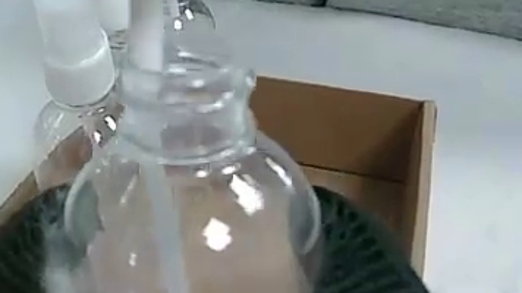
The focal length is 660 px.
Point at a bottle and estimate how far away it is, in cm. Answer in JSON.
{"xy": [242, 208], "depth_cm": 9.9}
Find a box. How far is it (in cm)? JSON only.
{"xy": [364, 144], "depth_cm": 35.2}
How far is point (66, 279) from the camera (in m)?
0.102
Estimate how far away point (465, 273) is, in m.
0.301
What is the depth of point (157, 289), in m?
0.099
